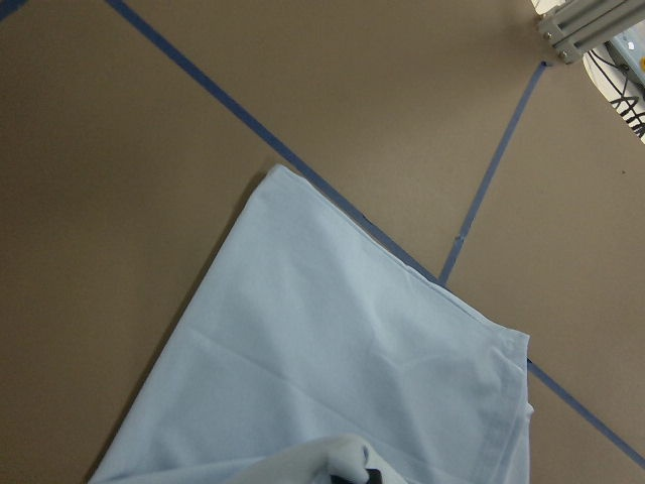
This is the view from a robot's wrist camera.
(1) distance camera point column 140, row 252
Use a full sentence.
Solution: Along the camera's viewing axis, point column 140, row 252 is 13.0 in out.
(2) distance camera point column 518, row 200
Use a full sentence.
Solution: Along the camera's viewing axis, point column 518, row 200 is 20.6 in out.
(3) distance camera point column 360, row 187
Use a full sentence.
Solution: Along the camera's viewing axis, point column 360, row 187 is 16.8 in out.
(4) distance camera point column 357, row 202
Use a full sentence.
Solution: Along the camera's viewing axis, point column 357, row 202 is 16.7 in out.
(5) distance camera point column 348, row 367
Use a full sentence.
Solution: Along the camera's viewing axis, point column 348, row 367 is 15.3 in out.
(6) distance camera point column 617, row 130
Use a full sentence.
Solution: Along the camera's viewing axis, point column 617, row 130 is 25.2 in out.
